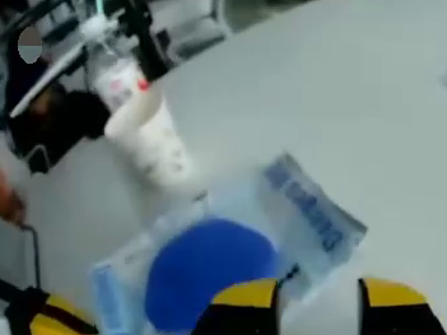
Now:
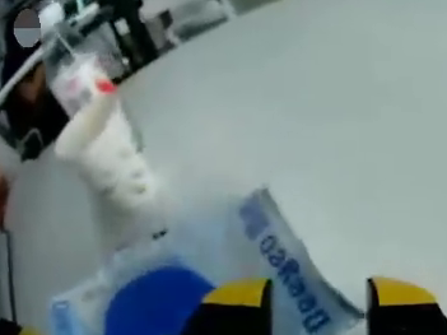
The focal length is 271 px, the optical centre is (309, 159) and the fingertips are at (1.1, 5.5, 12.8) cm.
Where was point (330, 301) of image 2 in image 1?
[344, 223]
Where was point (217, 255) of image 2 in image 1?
[250, 208]
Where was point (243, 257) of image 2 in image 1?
[272, 205]
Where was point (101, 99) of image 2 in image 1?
[142, 95]
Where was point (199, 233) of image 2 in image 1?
[234, 192]
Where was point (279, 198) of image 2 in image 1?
[299, 160]
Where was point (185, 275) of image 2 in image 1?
[225, 226]
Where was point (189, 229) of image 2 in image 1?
[225, 190]
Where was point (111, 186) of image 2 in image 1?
[155, 162]
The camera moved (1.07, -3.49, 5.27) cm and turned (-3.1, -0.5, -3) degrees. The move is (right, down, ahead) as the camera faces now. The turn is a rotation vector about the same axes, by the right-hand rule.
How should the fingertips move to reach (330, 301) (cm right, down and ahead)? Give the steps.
In image 1: (344, 223)
Lens distortion: too large to triangulate
Estimated depth ~ 11.1 cm
Right of the camera ~ 0.9 cm
Down from the camera ~ 6.5 cm
Offset = (right, down, depth) - fingertips = (0.9, 6.5, 11.1) - (1.1, 5.5, 12.8) = (-0.2, 1.0, -1.7) cm
Would the fingertips close on that exact spot? yes
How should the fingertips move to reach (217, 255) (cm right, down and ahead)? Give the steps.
In image 1: (250, 208)
Lens distortion: too large to triangulate
Estimated depth ~ 14.8 cm
Right of the camera ~ -5.5 cm
Down from the camera ~ 5.8 cm
Offset = (right, down, depth) - fingertips = (-5.5, 5.8, 14.8) - (1.1, 5.5, 12.8) = (-6.6, 0.3, 2.0) cm
Would the fingertips close on that exact spot? no
